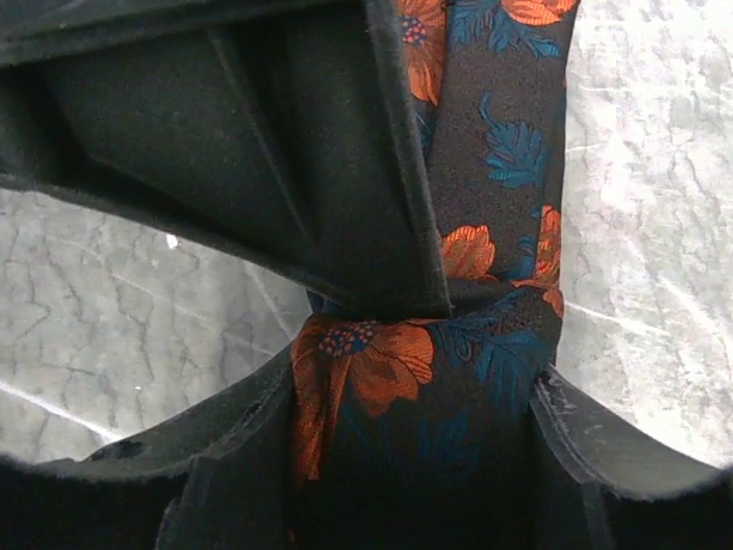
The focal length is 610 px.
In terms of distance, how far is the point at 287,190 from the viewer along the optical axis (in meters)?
0.103

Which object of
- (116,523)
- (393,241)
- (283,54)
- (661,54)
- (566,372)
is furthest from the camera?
(661,54)

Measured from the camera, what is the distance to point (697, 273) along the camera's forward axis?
0.159 m

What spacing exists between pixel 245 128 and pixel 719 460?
141 mm

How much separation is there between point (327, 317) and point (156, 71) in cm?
5.9

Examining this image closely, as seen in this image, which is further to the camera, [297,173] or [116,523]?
[297,173]

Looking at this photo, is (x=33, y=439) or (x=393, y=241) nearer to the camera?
(x=393, y=241)

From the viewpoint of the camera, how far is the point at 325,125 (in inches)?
3.74

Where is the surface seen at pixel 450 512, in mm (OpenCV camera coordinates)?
(16, 44, 110)

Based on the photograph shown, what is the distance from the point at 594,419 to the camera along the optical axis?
0.305 feet

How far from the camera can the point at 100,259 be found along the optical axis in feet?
0.542

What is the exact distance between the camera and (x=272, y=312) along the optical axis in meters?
0.160

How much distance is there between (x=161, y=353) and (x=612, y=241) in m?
0.123

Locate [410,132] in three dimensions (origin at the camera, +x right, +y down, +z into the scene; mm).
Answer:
(7, -22, 93)

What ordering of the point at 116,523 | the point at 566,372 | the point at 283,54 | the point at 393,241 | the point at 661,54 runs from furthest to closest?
the point at 661,54 → the point at 566,372 → the point at 393,241 → the point at 283,54 → the point at 116,523

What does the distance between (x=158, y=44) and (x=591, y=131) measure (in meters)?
0.126

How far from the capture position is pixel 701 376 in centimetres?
15.2

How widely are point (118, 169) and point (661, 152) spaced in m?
0.142

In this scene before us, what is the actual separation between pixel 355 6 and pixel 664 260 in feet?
0.396

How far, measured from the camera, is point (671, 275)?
15.9 cm

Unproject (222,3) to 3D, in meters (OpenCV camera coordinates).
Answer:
(-0.017, -0.033, 0.075)

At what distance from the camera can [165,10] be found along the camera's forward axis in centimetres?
7.4
